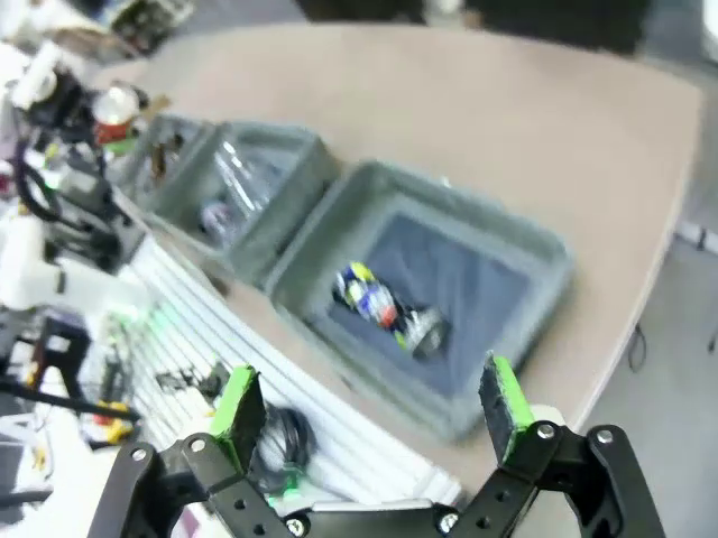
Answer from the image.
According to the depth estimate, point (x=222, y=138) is 70.3 cm from the camera.
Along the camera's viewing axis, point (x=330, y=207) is 49.0 cm out.
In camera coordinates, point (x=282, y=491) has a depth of 58.8 cm.
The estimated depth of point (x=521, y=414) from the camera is 10.9 cm.
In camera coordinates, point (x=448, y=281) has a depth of 46.1 cm.
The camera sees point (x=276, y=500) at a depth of 58.6 cm.
